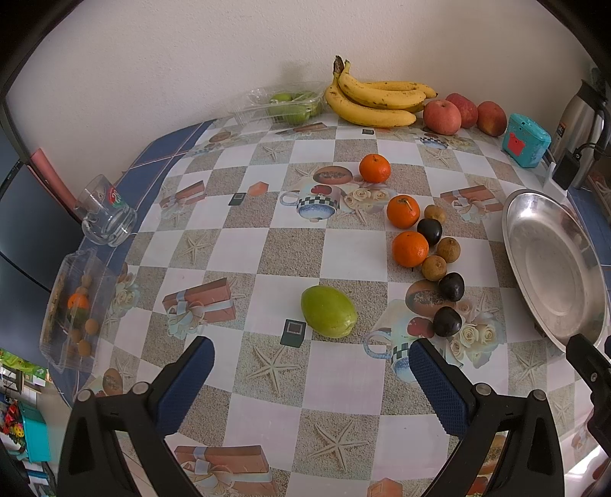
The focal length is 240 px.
<question>How far does the tabletop located at (267, 245) lie from the point of view of this shot? No need to be exact. Don't use digits.</question>
<answer>Two hundred fifty-five millimetres.</answer>
<question>how about the surface at (452, 165), is it farther than 400 millimetres from the camera
Write 1 for yes and 0 for no.</question>
<answer>0</answer>
<question>Tell me how far into the scene the surface at (232, 454) sits, measured from the camera. No need to be exact. Don't use digits.</question>
<answer>One hundred fifty-five millimetres.</answer>
